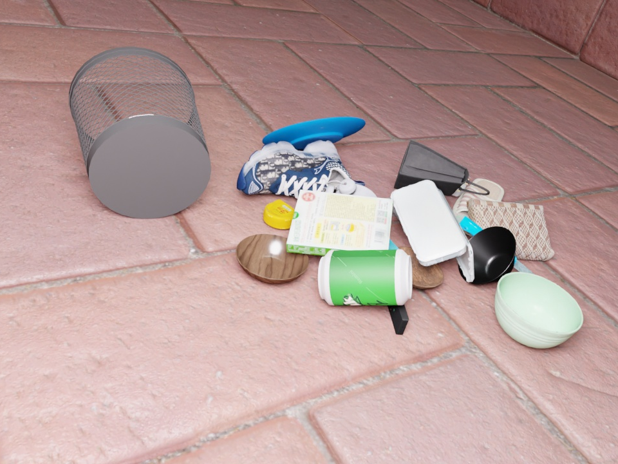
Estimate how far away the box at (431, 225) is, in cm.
111.4
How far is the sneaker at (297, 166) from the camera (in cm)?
116.7
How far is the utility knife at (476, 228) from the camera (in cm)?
116.1
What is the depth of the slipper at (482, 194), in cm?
133.4
